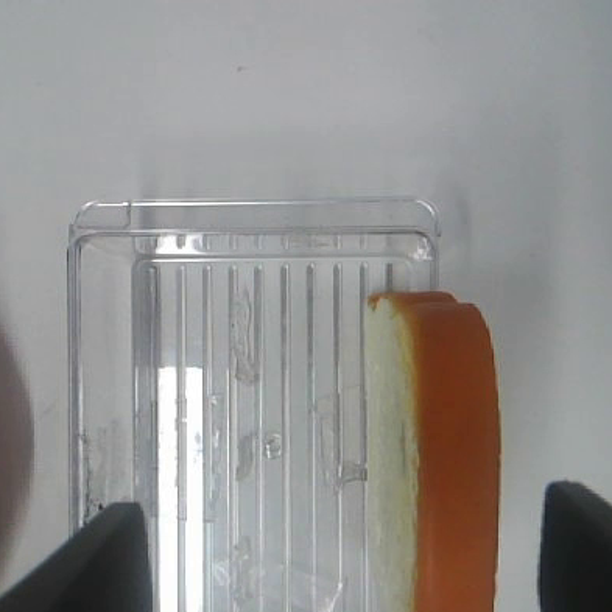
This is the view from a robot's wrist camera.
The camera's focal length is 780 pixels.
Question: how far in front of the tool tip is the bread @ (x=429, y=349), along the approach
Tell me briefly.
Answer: Approx. 7.4 cm.

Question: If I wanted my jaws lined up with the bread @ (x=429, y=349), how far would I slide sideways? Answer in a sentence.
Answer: My estimate is 2.5 cm to the right.

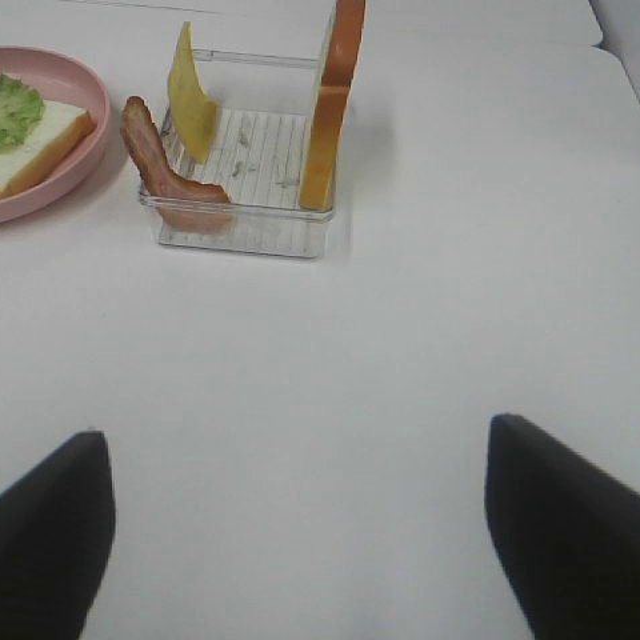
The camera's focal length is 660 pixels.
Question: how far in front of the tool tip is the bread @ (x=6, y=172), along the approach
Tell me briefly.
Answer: Approx. 38.2 cm.

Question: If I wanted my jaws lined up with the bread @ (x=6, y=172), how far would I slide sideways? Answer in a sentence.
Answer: My estimate is 19.5 cm to the left.

